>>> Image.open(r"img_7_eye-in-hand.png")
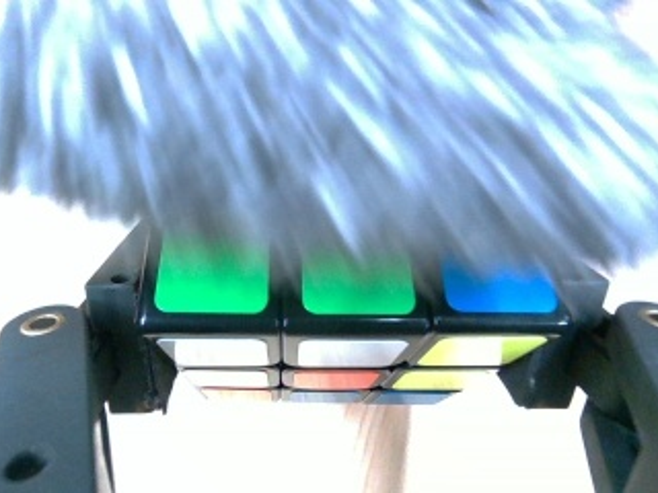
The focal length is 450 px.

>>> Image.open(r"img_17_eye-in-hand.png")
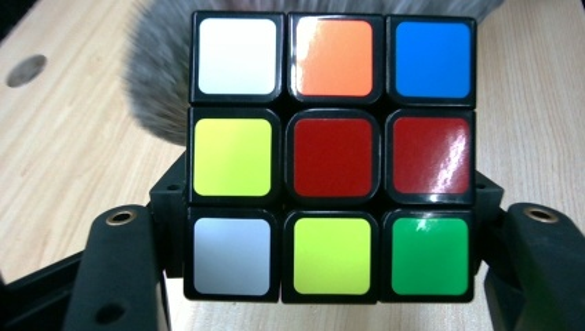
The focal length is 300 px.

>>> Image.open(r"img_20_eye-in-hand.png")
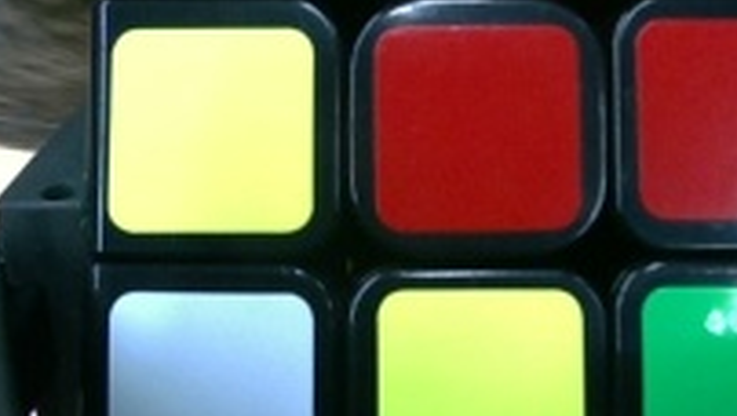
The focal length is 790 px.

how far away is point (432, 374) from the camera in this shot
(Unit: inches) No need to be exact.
Around 3 in.
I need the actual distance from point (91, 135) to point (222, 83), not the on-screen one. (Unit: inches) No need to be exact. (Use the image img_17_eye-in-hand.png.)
Around 10 in.
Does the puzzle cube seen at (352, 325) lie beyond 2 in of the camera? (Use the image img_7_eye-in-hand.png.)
Yes.
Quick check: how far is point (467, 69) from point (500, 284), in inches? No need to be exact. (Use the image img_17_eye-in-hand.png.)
Around 2 in.
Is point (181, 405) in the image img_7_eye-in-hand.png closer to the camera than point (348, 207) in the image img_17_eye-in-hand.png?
No.
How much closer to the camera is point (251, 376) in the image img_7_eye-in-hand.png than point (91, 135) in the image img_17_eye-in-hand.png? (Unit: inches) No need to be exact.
7 in.
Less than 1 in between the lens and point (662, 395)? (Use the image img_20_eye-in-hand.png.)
No.
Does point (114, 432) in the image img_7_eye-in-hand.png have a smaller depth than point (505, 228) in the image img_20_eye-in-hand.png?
No.
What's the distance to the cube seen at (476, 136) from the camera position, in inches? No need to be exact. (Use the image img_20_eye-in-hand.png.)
Around 3 in.
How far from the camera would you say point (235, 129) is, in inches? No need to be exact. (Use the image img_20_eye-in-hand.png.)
Around 3 in.
